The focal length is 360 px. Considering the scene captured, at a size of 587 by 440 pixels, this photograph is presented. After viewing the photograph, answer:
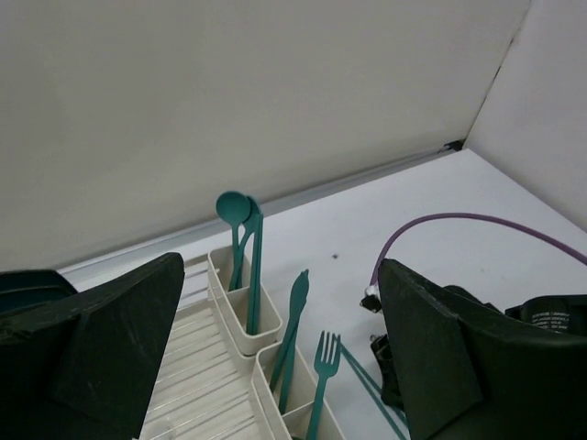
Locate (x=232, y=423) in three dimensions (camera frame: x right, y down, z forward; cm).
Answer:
(-7.7, 25.4, 45.2)

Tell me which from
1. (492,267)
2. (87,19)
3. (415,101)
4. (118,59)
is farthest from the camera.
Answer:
(415,101)

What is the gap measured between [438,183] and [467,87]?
0.229m

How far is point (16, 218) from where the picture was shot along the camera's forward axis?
536 millimetres

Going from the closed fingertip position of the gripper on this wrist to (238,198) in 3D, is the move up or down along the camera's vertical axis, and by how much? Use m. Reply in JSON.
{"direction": "up", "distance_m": 0.046}

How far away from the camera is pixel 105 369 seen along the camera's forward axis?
9.1cm

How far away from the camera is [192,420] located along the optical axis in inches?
17.70

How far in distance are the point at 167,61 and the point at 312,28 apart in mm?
223

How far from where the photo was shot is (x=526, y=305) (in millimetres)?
329

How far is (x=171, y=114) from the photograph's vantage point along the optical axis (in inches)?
21.07

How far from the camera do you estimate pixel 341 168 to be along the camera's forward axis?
0.817 m

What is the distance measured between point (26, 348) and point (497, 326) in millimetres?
93

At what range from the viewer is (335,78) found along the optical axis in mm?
630

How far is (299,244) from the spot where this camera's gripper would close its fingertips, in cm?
53.5

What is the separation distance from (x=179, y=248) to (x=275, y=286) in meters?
0.192

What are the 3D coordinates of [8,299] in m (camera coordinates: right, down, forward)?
(-0.257, 0.069, 0.322)

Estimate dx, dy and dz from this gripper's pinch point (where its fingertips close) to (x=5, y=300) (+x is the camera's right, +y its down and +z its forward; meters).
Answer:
(-0.253, 0.053, 0.171)

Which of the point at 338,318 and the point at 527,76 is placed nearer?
the point at 338,318

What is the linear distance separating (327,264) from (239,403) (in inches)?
11.04

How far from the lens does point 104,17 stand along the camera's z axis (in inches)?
16.31

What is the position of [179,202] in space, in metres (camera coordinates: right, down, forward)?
(-0.211, -0.039, 0.664)

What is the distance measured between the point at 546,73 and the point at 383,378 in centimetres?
70.9

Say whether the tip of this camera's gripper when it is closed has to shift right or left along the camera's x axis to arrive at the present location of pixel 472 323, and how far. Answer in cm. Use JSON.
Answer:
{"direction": "right", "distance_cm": 4.5}

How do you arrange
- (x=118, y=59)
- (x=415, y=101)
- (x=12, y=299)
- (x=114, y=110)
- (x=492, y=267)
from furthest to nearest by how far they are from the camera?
(x=415, y=101) > (x=492, y=267) > (x=114, y=110) > (x=118, y=59) > (x=12, y=299)

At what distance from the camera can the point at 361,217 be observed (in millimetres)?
742

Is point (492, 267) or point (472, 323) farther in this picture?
point (492, 267)
